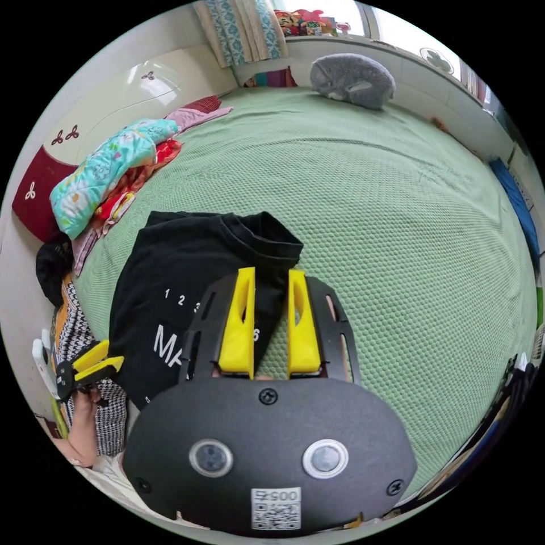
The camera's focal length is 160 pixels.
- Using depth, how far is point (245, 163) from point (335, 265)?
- 26.6 cm
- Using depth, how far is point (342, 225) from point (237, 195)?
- 17.0 cm
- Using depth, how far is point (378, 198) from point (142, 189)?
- 61.1 cm
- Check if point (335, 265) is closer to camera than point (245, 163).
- yep
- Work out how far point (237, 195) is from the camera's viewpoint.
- 23.8 cm
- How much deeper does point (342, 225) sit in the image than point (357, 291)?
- 2.7 cm
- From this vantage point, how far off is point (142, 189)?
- 35.2 cm
